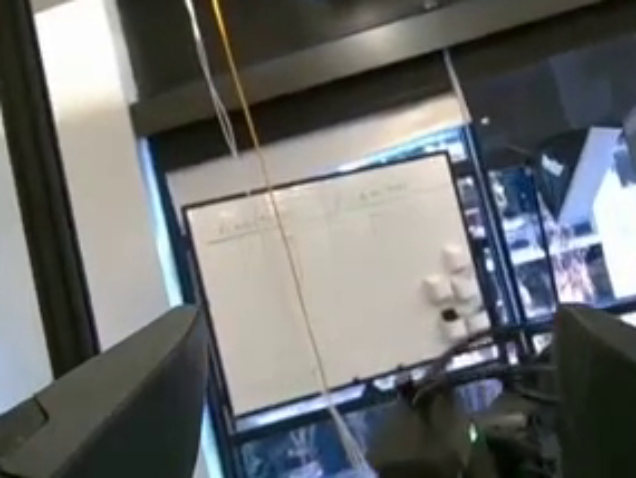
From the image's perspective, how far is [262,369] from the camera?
3.182m

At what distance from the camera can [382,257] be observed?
125.57 inches

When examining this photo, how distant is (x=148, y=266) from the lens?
135.48 inches

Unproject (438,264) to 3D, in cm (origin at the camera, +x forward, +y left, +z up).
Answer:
(318.8, -52.9, -11.0)

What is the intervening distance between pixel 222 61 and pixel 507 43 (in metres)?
1.388

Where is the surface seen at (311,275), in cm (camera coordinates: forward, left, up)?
(319.2, 2.9, -15.9)

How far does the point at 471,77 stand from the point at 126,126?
1.683 metres

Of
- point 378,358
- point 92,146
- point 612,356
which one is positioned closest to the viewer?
point 612,356

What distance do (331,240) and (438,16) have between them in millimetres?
1208

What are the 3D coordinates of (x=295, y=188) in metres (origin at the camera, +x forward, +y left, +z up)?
(3.241, 0.099, 0.227)

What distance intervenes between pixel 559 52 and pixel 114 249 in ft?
7.597

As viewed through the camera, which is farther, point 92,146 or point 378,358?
point 92,146

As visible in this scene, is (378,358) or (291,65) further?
(291,65)

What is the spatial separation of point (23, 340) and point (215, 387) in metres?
0.937

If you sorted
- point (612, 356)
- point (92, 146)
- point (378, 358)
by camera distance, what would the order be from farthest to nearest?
point (92, 146)
point (378, 358)
point (612, 356)

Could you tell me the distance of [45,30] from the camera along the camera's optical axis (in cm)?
351.5

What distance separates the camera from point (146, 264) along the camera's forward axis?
3443mm

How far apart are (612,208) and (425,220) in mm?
893

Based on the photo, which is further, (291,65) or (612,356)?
(291,65)

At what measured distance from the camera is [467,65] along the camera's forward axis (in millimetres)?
3463

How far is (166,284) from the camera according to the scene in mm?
3429

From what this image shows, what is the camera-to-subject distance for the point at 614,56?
133.05 inches

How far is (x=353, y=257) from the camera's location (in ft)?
10.472
